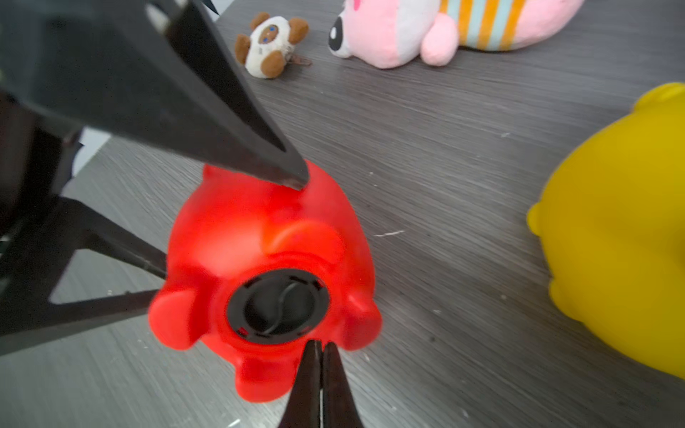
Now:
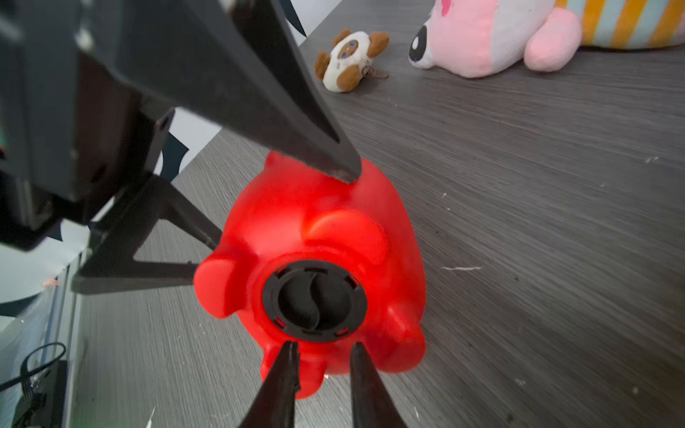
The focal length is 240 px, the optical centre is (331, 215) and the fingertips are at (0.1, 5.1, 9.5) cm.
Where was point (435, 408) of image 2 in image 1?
[380, 349]
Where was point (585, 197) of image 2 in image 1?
[469, 166]
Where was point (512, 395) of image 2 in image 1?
[433, 322]
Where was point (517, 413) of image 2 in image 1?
[437, 334]
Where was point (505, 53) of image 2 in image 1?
[407, 48]
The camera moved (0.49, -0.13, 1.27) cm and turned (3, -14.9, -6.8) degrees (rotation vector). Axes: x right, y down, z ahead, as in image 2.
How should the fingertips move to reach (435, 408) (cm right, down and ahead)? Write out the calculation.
In image 1: (380, 349)
Lens distortion: small
Without the rotation = (380, 349) rotated by (-3, 14.9, 6.8) degrees = (433, 388)
Disparity in y = 388 - 408 = -20 px
Pixels from centre = 388 - 215 = 173 px
Depth = (focal length * move down - pixels from centre * move ahead) / disparity = (240 * (-0.13) - 173 * 1.27) / (-20) = (-31.2 - 219.71) / (-20) = -250.91 / (-20) = 12.5 cm
Right of the camera: about 5.5 cm
Down from the camera: about 9.4 cm
Offset = (right, down, depth) - fingertips = (5.5, 9.4, 12.5) - (0.1, 5.1, 9.5) = (5.4, 4.3, 3.0) cm
Between the fingers? no
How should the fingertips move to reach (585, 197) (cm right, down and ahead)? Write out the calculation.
In image 1: (469, 166)
Lens distortion: small
Without the rotation = (469, 166) rotated by (-3, 14.9, 6.8) degrees = (573, 194)
Disparity in x = 573 - 585 = -12 px
Pixels from centre = 573 - 331 = 242 px
Depth = (focal length * move right - pixels from centre * move ahead) / disparity = (240 * 0.49 - 242 * 1.27) / (-12) = (117.6 - 307.34) / (-12) = -189.74 / (-12) = 15.8 cm
Right of the camera = (x - centre x) * depth / focal length = (585 - 331) * 15.8 / 240 = 16.7 cm
Down from the camera = (y - centre y) * depth / focal length = (197 - 215) * 15.8 / 240 = -1.2 cm
Offset = (right, down, depth) - fingertips = (16.7, -1.2, 15.8) - (0.1, 5.1, 9.5) = (16.6, -6.3, 6.3) cm
Between the fingers? no
